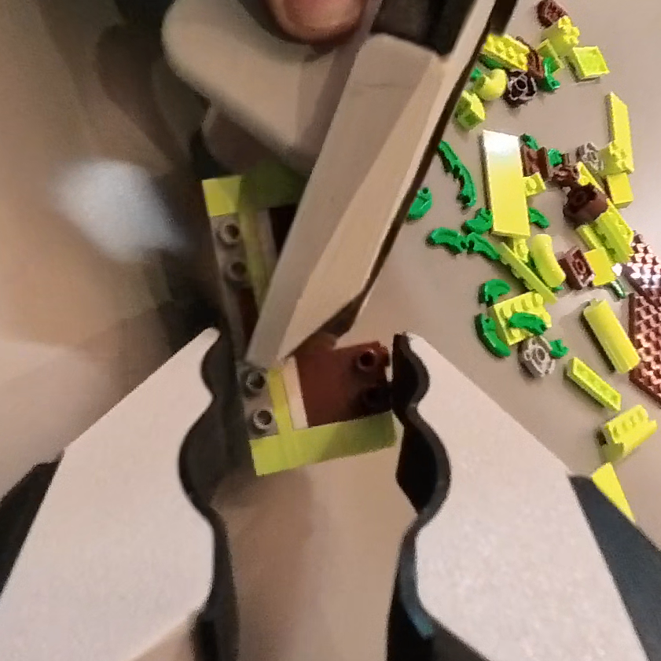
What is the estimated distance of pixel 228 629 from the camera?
73 mm

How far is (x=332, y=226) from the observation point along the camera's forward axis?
0.121 metres

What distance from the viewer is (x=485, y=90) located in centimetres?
28.0

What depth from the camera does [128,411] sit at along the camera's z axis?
0.102 metres

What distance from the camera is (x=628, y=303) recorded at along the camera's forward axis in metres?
0.312

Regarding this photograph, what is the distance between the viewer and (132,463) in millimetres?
91

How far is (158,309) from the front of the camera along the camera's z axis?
6.11 inches

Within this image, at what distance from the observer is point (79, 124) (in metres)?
0.160
